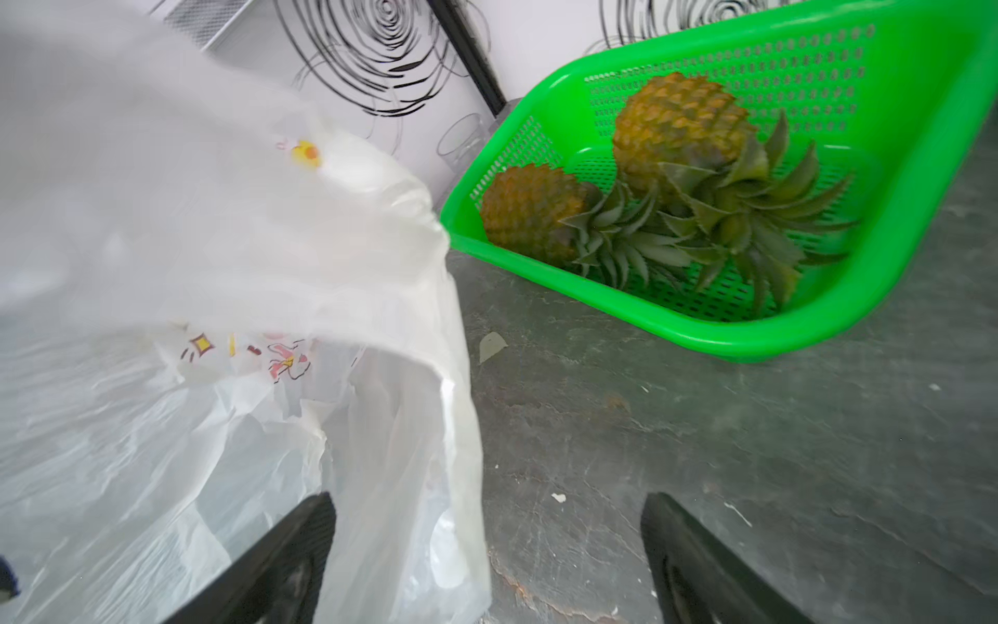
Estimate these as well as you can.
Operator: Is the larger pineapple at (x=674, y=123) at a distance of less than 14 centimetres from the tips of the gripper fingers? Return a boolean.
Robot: false
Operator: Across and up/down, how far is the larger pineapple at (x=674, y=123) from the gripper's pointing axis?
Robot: right 14.2 centimetres, up 8.8 centimetres
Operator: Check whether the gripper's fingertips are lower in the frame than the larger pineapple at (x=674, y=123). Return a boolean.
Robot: true
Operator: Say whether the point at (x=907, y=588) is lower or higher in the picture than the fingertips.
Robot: lower
